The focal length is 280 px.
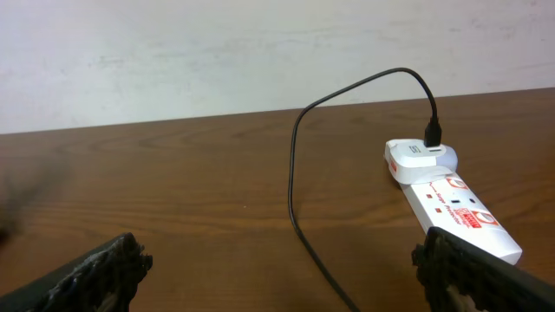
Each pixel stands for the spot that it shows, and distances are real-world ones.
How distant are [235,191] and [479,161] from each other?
34.3cm

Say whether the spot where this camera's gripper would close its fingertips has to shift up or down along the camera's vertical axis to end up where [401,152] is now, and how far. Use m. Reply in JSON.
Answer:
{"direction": "up", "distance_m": 0.038}

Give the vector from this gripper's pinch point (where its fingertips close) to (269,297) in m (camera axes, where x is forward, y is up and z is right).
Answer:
(0.165, -0.098, -0.005)

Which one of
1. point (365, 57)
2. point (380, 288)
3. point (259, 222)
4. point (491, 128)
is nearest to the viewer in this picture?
point (380, 288)

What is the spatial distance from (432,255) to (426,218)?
23.3 centimetres

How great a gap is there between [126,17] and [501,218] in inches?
26.45

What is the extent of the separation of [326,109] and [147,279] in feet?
1.48

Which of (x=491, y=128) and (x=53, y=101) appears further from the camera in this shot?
(x=53, y=101)

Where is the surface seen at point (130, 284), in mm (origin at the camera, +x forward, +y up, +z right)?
(88, -41, -45)

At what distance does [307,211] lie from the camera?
1.143 ft

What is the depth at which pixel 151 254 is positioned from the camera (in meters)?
0.32

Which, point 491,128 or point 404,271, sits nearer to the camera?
point 404,271

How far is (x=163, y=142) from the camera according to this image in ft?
1.86

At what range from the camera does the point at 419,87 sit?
585 mm

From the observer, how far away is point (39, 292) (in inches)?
2.46

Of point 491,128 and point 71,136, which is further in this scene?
point 71,136

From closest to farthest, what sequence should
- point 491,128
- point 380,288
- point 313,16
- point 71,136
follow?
point 380,288, point 491,128, point 313,16, point 71,136

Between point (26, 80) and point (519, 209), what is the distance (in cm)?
90.1

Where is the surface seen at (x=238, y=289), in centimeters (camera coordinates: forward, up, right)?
(27.1, -13.0, -3.5)

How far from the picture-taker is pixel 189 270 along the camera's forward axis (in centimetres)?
29.6

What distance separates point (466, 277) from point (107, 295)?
0.10m

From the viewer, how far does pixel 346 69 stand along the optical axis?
573 millimetres

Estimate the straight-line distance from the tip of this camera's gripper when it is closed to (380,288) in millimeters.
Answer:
206

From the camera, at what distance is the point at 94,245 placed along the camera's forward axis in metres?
0.34

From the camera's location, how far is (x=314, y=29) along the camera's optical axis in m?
0.54

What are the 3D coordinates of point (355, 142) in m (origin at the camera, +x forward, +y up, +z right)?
(0.472, 0.020, 0.134)

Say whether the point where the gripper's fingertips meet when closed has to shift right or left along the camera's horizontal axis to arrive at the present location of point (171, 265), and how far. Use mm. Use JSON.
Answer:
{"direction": "left", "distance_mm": 112}
